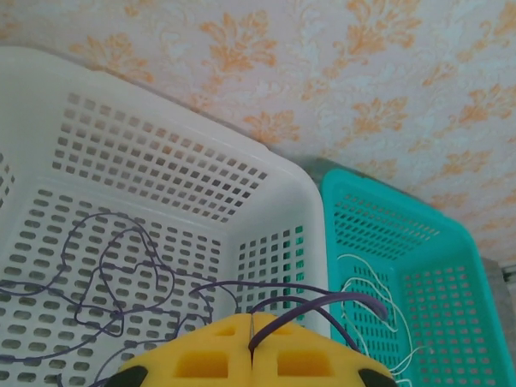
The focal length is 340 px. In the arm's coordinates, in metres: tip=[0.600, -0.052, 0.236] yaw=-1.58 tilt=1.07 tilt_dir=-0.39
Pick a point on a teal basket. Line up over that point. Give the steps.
Teal basket: at (421, 253)
Going straight down, the gripper lands at: (97, 366)
Offset right in the picture ≈ 0.372 m
Offset up in the picture ≈ 0.146 m
Picture right, in the arm's axes = (cos(yaw), sin(yaw)) = (cos(-1.58), sin(-1.58)) = (-0.009, -1.000)
Picture up, in the arm's axes = (-sin(yaw), cos(yaw)) = (1.000, -0.009)
Move = offset right × picture right + offset up × picture up = 0.372 × (-0.009, -1.000) + 0.146 × (1.000, -0.009) = (0.143, -0.373) m
New position = tip + move = (0.600, -0.052) + (0.143, -0.373) = (0.743, -0.425) m
Distance to move = √(0.143² + (-0.373)²) = 0.399 m
Lined up before moving (within 0.02 m)? 0.399 ≥ 0.02, so no
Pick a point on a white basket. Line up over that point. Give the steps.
White basket: at (77, 143)
Going straight down, the gripper lands at: (97, 366)
Offset right in the picture ≈ -0.055 m
Offset up in the picture ≈ 0.151 m
Picture right, in the arm's axes = (cos(yaw), sin(yaw)) = (cos(-1.58), sin(-1.58)) = (-0.009, -1.000)
Picture up, in the arm's axes = (-sin(yaw), cos(yaw)) = (1.000, -0.009)
Move = offset right × picture right + offset up × picture up = -0.055 × (-0.009, -1.000) + 0.151 × (1.000, -0.009) = (0.151, 0.054) m
New position = tip + move = (0.600, -0.052) + (0.151, 0.054) = (0.751, 0.002) m
Distance to move = √(0.151² + 0.054²) = 0.160 m
Lined up before moving (within 0.02 m)? 0.160 ≥ 0.02, so no
